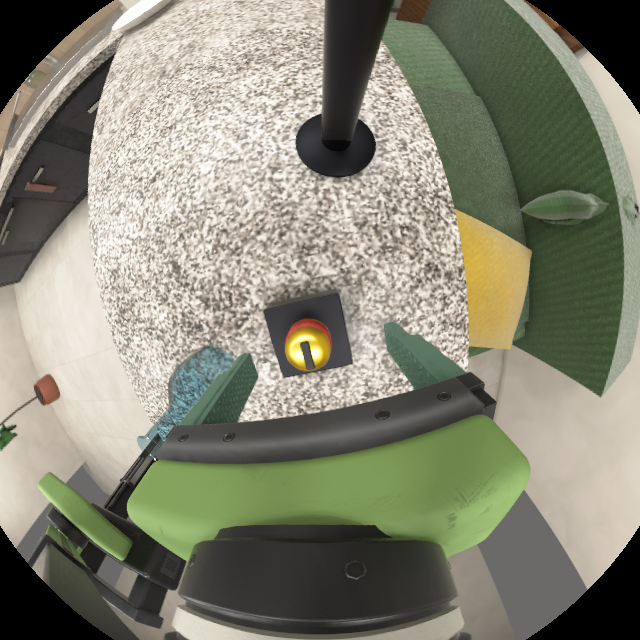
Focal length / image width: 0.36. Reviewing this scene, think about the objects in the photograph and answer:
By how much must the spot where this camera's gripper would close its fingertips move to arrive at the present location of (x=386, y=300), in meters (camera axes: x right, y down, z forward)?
(0.101, -0.056, 0.150)

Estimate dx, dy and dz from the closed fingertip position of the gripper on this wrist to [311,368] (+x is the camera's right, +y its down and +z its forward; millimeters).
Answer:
(-8, 27, 63)

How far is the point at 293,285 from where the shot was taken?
328mm

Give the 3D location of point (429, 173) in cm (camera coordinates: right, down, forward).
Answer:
(17.3, -23.1, 28.2)

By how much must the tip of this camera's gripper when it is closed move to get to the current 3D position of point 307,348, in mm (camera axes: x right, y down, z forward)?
(-12, 4, 57)

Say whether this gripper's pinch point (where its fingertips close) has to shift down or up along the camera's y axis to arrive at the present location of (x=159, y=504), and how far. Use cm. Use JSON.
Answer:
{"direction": "down", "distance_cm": 2.3}

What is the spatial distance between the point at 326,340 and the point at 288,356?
0.046 metres

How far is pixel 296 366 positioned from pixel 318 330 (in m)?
0.048

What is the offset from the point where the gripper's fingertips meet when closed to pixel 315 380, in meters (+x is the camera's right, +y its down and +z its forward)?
(-0.006, 0.073, 0.183)

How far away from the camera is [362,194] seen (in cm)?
29.5

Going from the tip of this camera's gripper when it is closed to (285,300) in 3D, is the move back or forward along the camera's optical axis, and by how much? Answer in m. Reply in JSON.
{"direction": "forward", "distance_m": 0.141}

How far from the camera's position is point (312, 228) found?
0.308 m

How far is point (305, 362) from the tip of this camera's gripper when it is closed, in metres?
0.066

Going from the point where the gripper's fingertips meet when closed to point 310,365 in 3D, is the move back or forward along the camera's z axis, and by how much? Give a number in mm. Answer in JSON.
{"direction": "forward", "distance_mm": 62}

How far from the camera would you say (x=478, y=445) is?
3.9 cm

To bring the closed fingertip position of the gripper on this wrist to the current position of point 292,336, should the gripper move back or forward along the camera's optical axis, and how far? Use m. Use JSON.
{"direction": "forward", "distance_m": 0.065}

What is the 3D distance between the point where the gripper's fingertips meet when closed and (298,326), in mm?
87

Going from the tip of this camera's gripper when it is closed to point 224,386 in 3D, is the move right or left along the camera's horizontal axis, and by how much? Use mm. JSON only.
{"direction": "left", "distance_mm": 58}

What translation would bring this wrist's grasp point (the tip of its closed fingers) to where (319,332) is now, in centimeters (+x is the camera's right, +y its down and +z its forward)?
(0.1, -1.3, 6.6)

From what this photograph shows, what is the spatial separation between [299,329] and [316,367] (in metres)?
0.047
